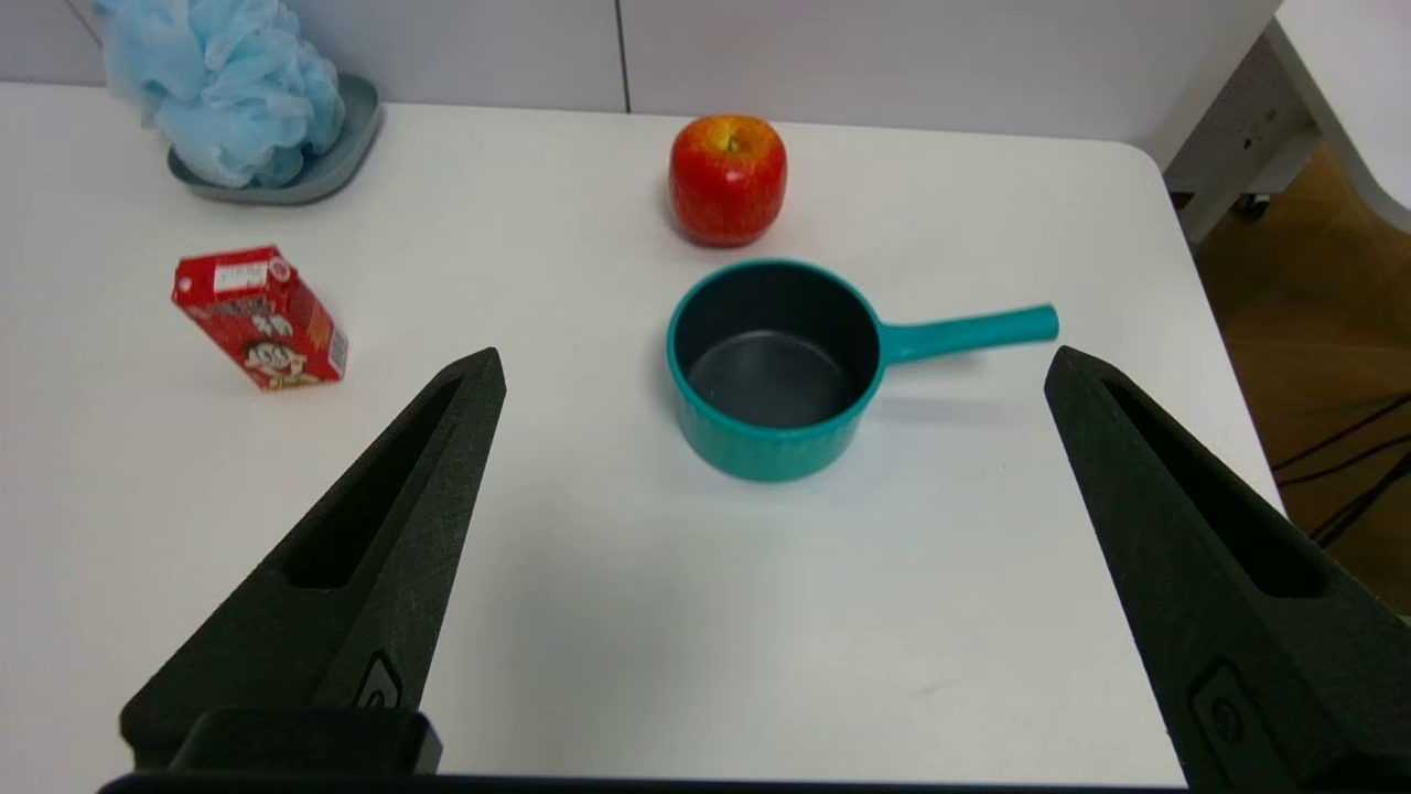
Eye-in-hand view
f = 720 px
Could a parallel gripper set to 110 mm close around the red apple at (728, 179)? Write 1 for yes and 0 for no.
1

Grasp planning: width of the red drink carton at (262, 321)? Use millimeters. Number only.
59

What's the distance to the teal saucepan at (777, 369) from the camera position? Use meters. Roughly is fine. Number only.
0.44

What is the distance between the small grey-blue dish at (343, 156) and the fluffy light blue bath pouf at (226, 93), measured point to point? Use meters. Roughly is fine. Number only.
0.08

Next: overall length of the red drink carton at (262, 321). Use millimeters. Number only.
95

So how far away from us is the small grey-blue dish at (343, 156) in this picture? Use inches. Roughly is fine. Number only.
20

